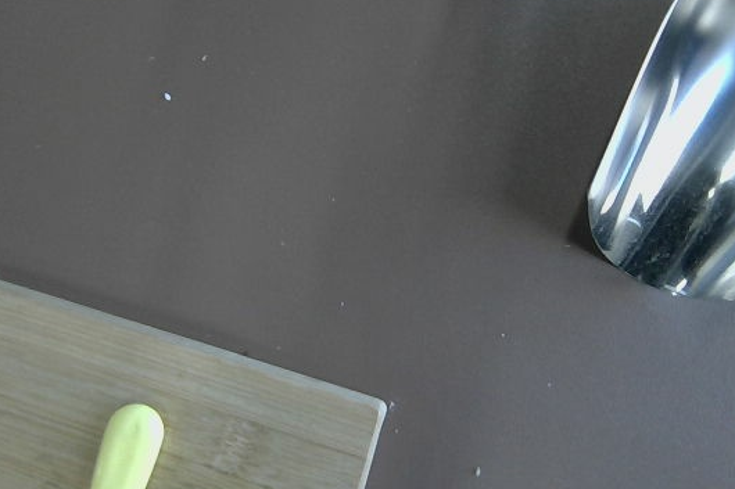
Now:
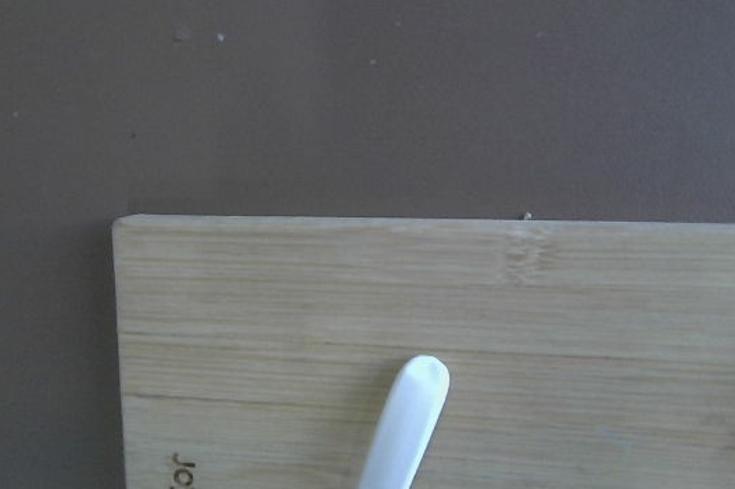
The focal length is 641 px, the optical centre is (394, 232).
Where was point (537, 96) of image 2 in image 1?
[23, 188]
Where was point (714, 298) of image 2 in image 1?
[67, 364]
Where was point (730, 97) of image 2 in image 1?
[144, 225]
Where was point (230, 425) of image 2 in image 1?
out of view
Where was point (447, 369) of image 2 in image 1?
out of view
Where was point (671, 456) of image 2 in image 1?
[9, 479]
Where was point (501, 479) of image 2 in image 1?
out of view
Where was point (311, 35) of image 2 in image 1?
out of view
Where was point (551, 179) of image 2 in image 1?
[15, 250]
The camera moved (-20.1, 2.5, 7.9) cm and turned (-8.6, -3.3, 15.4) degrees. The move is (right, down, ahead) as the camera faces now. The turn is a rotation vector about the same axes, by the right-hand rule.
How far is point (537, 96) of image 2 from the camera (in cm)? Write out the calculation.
Match in image 1: (23, 188)
Lens distortion: small
With the camera's turn undone = (23, 188) rotated by (8.6, 3.3, -15.4) degrees = (56, 188)
Parallax in x = 56 − 537 = -481 px
Pixels from centre = 56 − 394 = -338 px
Depth = (focal length × move right − pixels from centre × move ahead) ÷ parallax = (641 × (-20.1) − (-338) × 7.9) ÷ (-481) = (-12884.1 − (-2670.2)) ÷ (-481) = -10213.9 ÷ (-481) = 21.2 cm
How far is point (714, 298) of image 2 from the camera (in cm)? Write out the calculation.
Match in image 1: (67, 364)
Lens distortion: small
With the camera's turn undone = (67, 364) rotated by (8.6, 3.3, -15.4) degrees = (152, 337)
Parallax in x = 152 − 714 = -562 px
Pixels from centre = 152 − 394 = -242 px
Depth = (focal length × move right − pixels from centre × move ahead) ÷ parallax = (641 × (-20.1) − (-242) × 7.9) ÷ (-562) = (-12884.1 − (-1911.8)) ÷ (-562) = -10972.3 ÷ (-562) = 19.5 cm
